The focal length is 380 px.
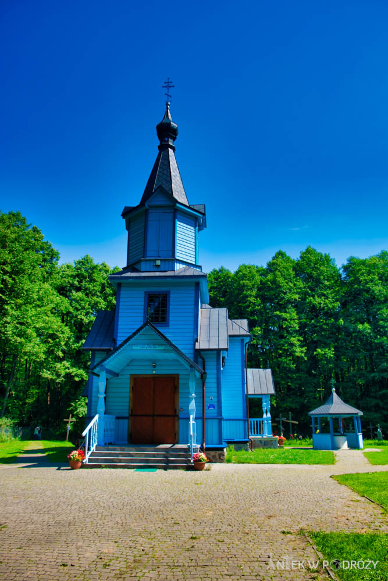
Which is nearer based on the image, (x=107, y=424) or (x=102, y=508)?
(x=102, y=508)

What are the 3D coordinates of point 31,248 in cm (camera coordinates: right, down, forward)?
(-1355, -351, 3192)

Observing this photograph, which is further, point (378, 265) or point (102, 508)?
point (378, 265)

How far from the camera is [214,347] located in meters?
15.6

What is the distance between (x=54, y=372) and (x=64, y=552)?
26167mm

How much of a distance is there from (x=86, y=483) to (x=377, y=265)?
32.0m

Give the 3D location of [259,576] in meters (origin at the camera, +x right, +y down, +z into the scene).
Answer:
(0.69, 3.04, 4.09)

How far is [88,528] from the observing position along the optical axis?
573cm

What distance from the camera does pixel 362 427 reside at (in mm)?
31703

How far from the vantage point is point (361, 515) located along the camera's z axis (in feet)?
20.9

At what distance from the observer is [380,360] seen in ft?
99.8

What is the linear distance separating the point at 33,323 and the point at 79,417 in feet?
26.8

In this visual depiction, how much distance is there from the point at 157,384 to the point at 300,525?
1046 centimetres

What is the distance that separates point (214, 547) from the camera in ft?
16.1

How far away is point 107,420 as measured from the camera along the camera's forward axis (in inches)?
580

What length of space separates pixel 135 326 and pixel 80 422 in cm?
1821

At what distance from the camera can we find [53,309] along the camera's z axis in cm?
3155

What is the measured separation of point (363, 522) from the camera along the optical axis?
593cm

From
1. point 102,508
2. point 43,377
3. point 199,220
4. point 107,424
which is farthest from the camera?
point 43,377

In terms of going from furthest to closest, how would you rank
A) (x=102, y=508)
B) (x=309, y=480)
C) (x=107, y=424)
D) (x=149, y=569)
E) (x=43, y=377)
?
(x=43, y=377) → (x=107, y=424) → (x=309, y=480) → (x=102, y=508) → (x=149, y=569)

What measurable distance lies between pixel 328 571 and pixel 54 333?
93.2 feet

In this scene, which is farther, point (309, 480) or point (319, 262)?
point (319, 262)

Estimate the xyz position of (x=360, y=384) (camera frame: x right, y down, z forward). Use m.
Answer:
(14.79, 8.35, 34.12)
